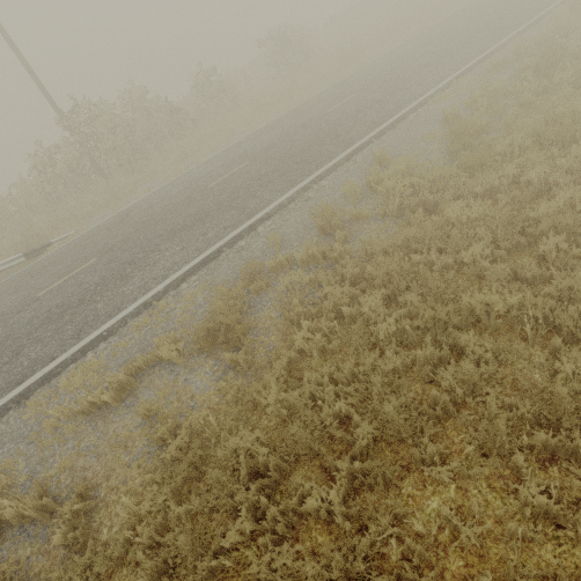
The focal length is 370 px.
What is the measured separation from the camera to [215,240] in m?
9.32

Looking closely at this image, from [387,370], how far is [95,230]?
1211cm

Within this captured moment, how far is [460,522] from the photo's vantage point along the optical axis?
321 centimetres

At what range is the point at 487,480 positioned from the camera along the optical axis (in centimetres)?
358

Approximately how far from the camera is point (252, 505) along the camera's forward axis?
13.3 ft

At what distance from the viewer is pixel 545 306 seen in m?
4.44

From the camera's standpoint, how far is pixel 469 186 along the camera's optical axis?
7227 mm

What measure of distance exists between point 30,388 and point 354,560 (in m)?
6.75

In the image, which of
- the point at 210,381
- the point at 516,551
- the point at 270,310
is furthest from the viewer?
the point at 270,310

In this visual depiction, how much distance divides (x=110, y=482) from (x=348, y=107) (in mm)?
13937

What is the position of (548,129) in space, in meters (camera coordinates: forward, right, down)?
(8.24, 5.79, -3.61)

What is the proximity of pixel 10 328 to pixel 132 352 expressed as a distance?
169 inches

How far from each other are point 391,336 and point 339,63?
71.0 feet

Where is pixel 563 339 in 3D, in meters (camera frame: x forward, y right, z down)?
(4.45, 3.39, 0.62)

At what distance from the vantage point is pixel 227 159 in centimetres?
1438

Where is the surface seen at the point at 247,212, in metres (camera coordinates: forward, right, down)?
(9.95, -1.14, -2.05)

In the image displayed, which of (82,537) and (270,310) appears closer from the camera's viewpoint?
(82,537)

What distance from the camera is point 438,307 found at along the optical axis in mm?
5167

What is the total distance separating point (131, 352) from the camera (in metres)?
7.15

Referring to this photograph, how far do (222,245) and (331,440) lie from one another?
5810mm

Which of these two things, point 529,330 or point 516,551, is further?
point 529,330

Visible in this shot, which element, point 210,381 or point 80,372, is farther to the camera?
point 80,372

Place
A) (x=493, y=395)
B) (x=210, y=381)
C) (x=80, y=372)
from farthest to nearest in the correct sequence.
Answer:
(x=80, y=372) > (x=210, y=381) > (x=493, y=395)
